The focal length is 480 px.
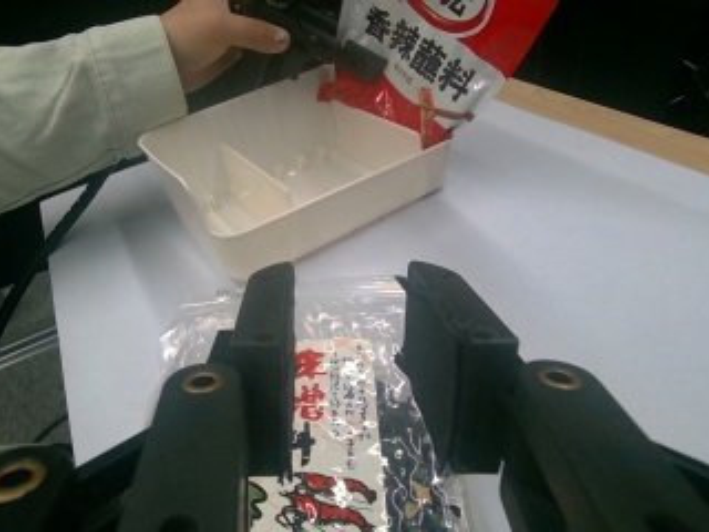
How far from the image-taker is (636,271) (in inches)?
13.33

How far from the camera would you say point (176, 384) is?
68 mm

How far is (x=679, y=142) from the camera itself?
49.3cm

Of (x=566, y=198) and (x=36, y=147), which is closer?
(x=36, y=147)

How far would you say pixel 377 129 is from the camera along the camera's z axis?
43.6 centimetres

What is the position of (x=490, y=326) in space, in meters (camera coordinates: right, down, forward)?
(0.021, 0.009, 0.077)

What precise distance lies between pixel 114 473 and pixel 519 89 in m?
0.66

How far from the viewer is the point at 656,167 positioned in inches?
16.93

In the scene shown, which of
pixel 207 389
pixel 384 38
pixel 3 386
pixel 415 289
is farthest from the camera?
pixel 3 386

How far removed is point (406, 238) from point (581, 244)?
12.5 cm

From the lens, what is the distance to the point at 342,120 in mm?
472

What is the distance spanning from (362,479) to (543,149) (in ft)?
1.22

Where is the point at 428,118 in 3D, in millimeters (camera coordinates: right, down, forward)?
(59, -120, 400)

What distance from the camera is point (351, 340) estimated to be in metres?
0.29

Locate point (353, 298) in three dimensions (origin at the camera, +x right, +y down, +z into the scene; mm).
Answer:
(-2, 22, 334)

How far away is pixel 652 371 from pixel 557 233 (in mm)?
127

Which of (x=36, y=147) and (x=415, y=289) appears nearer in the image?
(x=415, y=289)

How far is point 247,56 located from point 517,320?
32.3cm

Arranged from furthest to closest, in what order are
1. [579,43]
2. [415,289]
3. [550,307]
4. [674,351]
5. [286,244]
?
[579,43], [286,244], [550,307], [674,351], [415,289]

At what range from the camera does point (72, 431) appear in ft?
0.92

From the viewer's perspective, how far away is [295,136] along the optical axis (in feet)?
1.53

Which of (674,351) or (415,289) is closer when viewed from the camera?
(415,289)

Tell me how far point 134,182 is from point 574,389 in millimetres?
528
